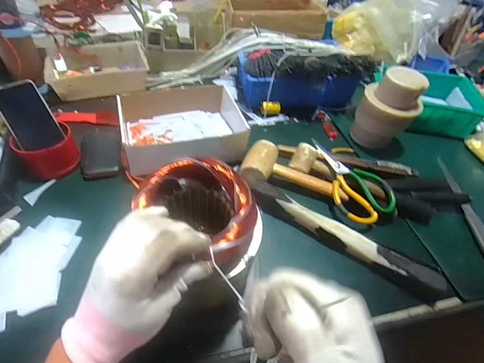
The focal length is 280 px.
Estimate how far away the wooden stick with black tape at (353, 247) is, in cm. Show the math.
Endpoints: (253, 194), (450, 295)
True size ≈ 36.5 cm
Apparent size = √((450 − 253)² + (295 − 194)²) = 221 px
Distance from the camera = focal length × true size ÷ apparent size = 280 × 36.5 ÷ 221 = 46.2 cm
